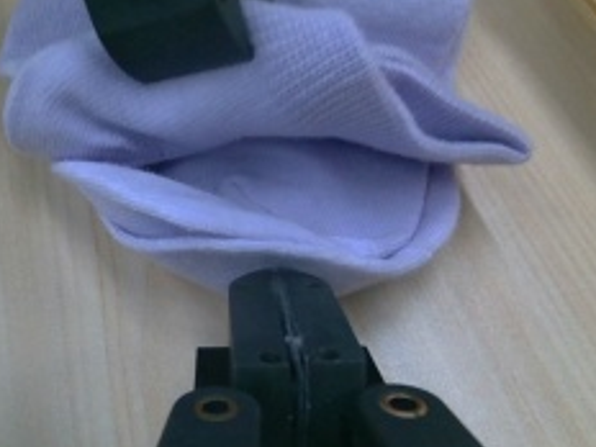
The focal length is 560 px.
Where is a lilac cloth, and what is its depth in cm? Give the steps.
Position in the image: (268, 163)
Edges: (8, 134), (520, 134)
Apparent size = 520 − 8 = 512 px
True size ≈ 10.0 cm
Depth = focal length × true size / apparent size = 560 × 10.0 / 512 = 10.9 cm
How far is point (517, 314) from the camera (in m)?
0.11
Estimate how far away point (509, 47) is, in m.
0.14
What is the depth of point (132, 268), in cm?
12.4
